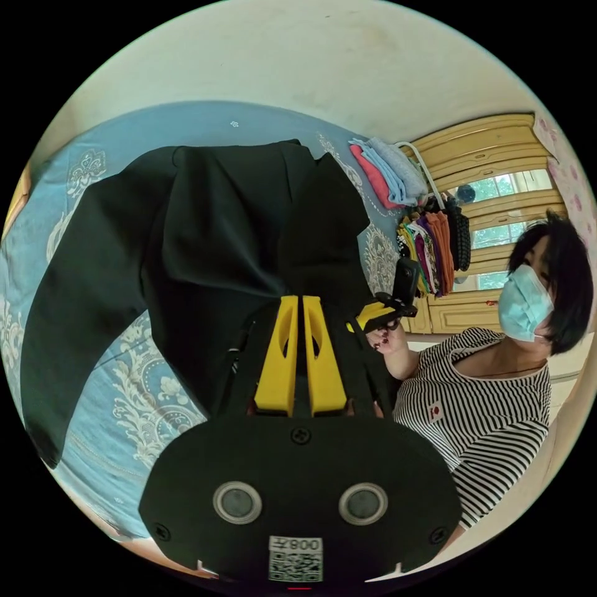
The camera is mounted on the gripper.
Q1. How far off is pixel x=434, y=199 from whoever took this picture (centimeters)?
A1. 83.5 cm

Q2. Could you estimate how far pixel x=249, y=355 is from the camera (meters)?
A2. 0.078 m

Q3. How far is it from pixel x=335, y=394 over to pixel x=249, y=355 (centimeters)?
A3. 4.3 cm

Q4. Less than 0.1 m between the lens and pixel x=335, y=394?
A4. yes

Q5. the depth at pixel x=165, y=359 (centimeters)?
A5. 17.1 cm

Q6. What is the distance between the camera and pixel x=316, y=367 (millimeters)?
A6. 74 mm

